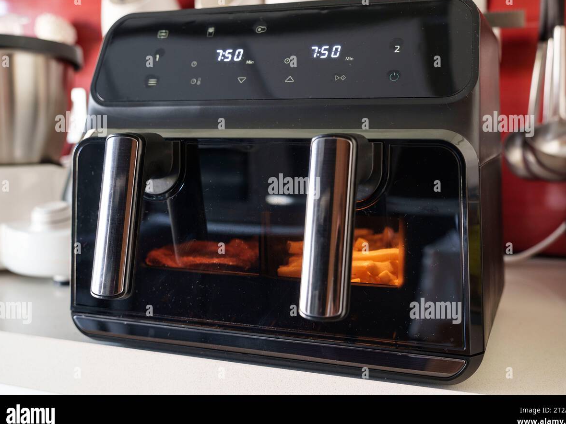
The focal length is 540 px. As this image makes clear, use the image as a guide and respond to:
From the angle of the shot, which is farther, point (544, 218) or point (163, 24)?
point (544, 218)

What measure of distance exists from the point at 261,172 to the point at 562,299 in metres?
0.41

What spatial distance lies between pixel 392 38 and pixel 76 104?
2.59 ft

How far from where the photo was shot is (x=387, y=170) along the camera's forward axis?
389 mm

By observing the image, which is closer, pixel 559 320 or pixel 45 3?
pixel 559 320

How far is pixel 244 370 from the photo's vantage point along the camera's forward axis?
0.43 metres

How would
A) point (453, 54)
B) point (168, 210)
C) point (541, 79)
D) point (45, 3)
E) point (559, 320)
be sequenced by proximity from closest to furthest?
point (453, 54)
point (168, 210)
point (559, 320)
point (541, 79)
point (45, 3)

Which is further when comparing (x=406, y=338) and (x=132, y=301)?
(x=132, y=301)

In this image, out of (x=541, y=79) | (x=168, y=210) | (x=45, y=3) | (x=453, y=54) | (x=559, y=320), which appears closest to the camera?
(x=453, y=54)

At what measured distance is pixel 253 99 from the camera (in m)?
0.44

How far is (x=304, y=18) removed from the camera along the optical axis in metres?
0.43

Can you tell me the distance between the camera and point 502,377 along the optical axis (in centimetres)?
41

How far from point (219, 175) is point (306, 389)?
181 mm

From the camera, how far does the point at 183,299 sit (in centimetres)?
46

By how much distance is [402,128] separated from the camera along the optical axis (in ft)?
1.29

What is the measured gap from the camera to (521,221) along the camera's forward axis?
80cm

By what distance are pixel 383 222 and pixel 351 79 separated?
0.11 metres

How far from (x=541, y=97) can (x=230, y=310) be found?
1.89 feet

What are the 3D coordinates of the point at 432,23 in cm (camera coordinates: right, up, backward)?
(11, 14, -39)

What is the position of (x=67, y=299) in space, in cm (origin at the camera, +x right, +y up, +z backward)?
(-25, -10, -62)

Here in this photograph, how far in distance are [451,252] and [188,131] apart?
229mm

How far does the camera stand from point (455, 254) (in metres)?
0.38
